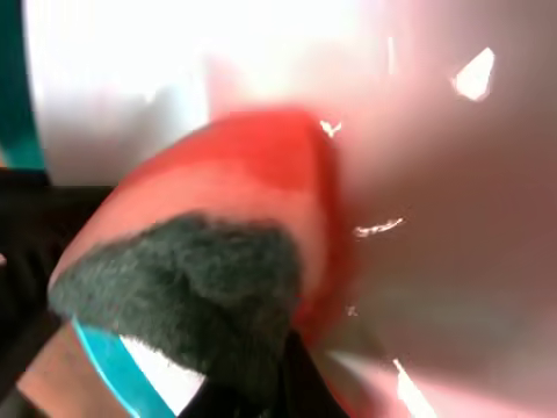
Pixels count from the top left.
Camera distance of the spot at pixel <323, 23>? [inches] roughly 2.4 in
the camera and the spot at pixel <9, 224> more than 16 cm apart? no
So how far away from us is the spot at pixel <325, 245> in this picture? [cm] roughly 8.1 cm
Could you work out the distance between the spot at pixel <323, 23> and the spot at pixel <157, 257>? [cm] roughly 5.2 cm
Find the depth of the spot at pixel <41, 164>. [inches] roughly 4.7 in
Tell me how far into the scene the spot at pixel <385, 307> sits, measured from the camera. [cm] roughly 8.6 cm
